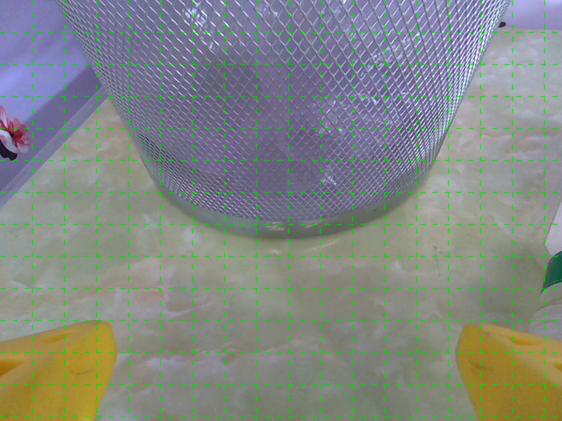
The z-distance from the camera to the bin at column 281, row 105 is 12.3 centimetres.
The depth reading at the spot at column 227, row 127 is 13.2 centimetres.
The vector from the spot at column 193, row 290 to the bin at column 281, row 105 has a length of 10.6 centimetres.
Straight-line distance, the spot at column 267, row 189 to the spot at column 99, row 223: 11.8 centimetres.
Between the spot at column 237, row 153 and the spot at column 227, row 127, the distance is 1.4 centimetres.
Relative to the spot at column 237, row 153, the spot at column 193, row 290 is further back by 3.5 centimetres.
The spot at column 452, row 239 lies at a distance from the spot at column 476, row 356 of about 11.7 centimetres.
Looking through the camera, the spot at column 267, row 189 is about 16.0 centimetres away.
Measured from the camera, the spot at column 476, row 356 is 8.4 centimetres away.
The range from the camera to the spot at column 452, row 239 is 19.0 centimetres.
